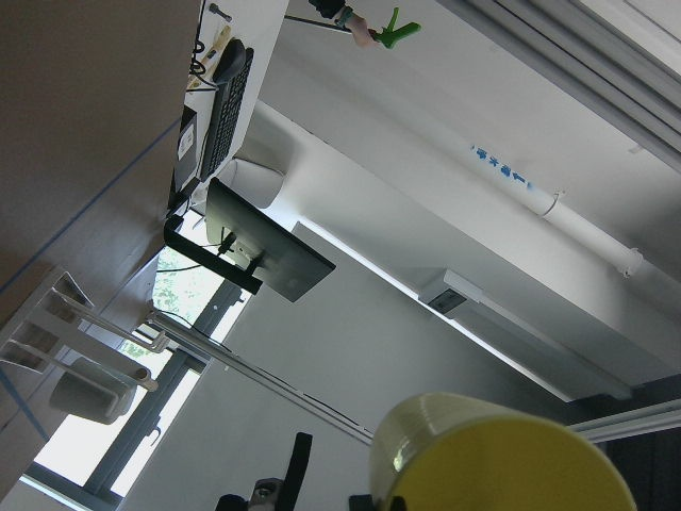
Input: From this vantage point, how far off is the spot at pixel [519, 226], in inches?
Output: 101.7 inches, roughly.
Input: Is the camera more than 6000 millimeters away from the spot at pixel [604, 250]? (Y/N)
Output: N
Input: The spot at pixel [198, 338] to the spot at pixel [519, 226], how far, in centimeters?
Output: It comes to 184.9 centimeters.
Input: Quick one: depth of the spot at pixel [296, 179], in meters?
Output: 2.670 meters, roughly.
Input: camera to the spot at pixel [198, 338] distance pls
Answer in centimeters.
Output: That's 135.1 centimeters.
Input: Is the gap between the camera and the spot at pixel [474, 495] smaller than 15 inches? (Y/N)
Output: Y
